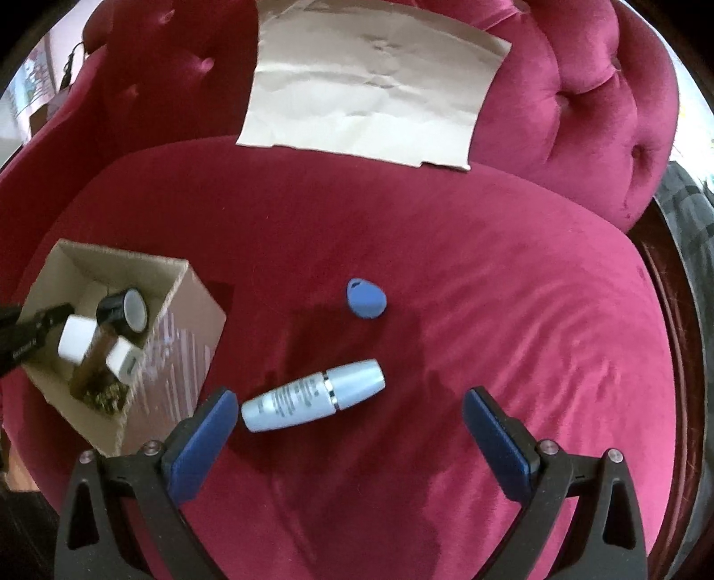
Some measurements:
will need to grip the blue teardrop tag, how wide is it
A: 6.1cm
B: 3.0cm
B

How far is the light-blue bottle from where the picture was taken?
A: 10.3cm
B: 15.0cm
B

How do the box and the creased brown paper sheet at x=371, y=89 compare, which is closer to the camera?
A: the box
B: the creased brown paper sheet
A

